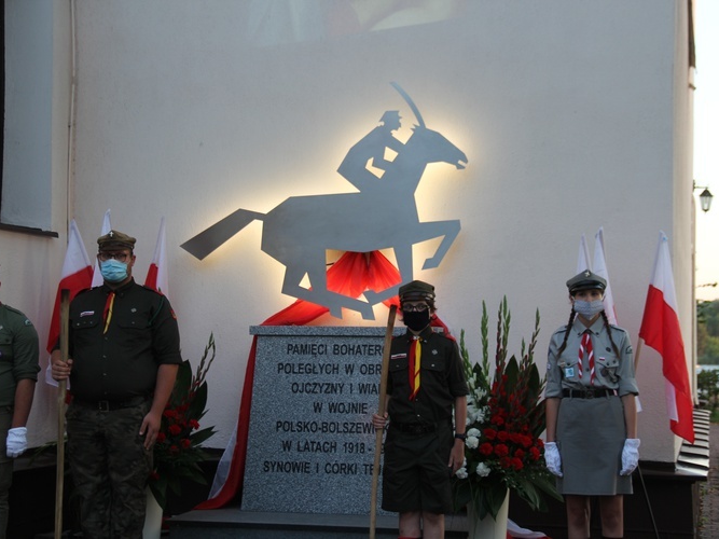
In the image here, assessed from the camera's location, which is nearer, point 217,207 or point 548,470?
point 548,470

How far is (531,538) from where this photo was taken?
19.5 ft

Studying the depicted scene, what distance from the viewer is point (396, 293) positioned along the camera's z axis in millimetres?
6603

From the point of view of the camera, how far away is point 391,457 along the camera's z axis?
4.77 metres

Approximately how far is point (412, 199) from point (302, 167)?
0.89 meters

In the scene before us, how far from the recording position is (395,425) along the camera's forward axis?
15.8 ft

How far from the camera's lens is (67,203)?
7248 millimetres

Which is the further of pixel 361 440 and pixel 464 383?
pixel 361 440

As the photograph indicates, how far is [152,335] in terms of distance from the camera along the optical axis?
5.23 metres

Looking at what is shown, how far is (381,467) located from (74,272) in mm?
2638

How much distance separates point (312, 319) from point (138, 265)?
4.90ft

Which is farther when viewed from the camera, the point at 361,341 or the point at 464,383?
the point at 361,341

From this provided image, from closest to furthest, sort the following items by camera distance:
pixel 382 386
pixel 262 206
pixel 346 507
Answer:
pixel 382 386, pixel 346 507, pixel 262 206

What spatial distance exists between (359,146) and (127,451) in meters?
2.85

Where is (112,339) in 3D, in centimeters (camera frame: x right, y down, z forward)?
(-135, 38, 514)

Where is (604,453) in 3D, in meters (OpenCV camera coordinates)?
(1.24, 0.94, 4.81)

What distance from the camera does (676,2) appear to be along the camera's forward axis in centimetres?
649

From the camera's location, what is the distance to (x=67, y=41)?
732cm

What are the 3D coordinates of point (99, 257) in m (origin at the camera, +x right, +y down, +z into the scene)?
(-1.46, -0.07, 5.28)

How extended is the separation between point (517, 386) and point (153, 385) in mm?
2100

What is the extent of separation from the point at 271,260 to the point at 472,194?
1547 mm

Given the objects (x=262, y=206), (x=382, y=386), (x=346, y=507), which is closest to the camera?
(x=382, y=386)

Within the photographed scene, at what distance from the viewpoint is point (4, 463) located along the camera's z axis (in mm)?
5117
